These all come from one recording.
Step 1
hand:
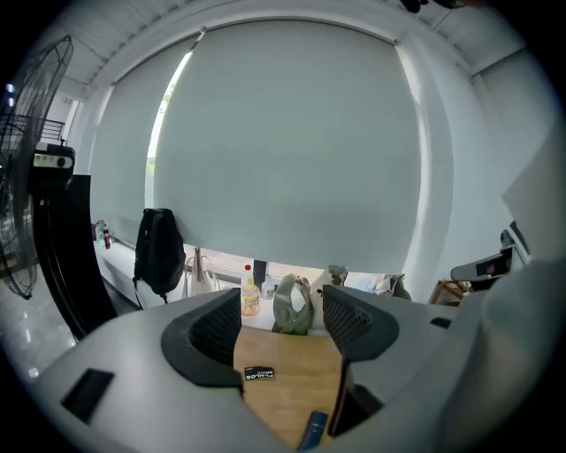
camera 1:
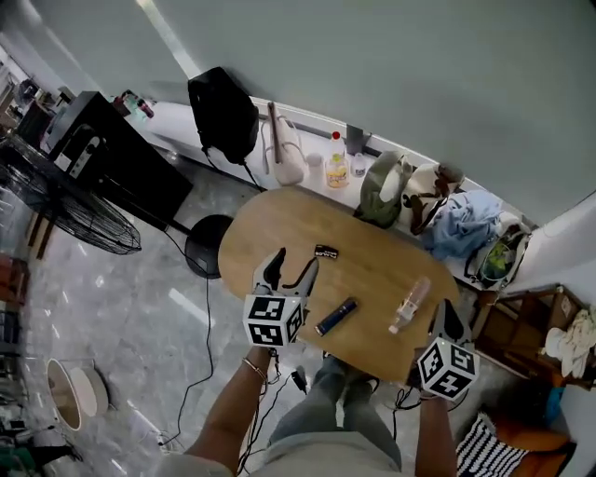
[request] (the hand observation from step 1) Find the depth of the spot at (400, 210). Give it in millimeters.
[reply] 594 millimeters
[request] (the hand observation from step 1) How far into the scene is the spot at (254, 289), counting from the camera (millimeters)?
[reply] 570 millimeters
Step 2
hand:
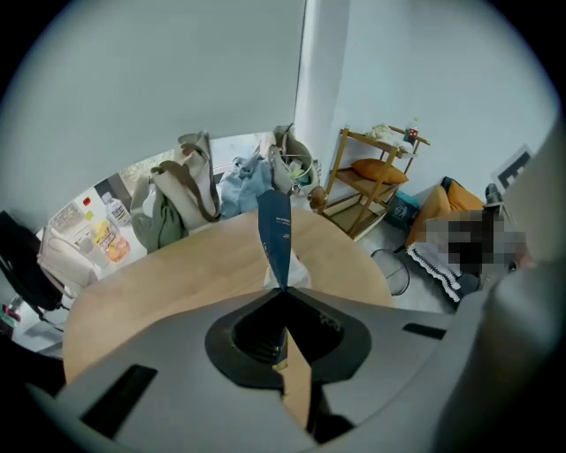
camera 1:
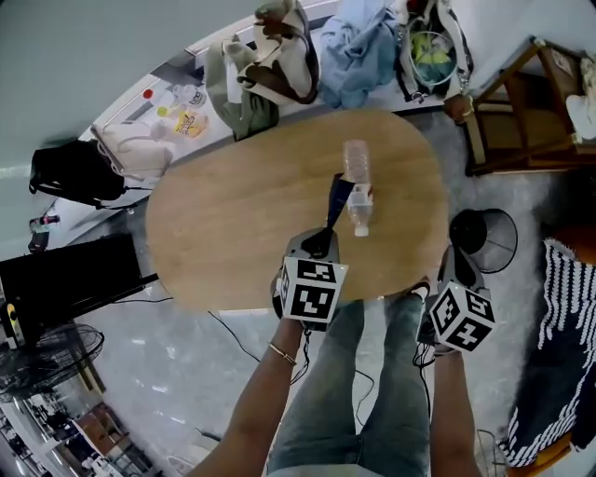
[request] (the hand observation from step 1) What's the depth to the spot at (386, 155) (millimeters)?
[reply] 552 millimeters
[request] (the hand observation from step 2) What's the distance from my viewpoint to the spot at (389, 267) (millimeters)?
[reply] 589 millimeters
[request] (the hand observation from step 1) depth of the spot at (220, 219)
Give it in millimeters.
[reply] 667 millimeters
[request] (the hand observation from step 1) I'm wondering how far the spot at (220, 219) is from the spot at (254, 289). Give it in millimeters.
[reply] 390 millimeters
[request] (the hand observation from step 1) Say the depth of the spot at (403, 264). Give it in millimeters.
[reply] 641 millimeters
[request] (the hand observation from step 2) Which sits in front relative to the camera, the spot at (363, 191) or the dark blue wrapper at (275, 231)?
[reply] The dark blue wrapper at (275, 231)
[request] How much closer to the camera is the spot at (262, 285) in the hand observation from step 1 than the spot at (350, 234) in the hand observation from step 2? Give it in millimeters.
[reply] 99 millimeters
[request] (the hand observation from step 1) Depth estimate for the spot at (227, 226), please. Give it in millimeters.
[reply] 671 millimeters
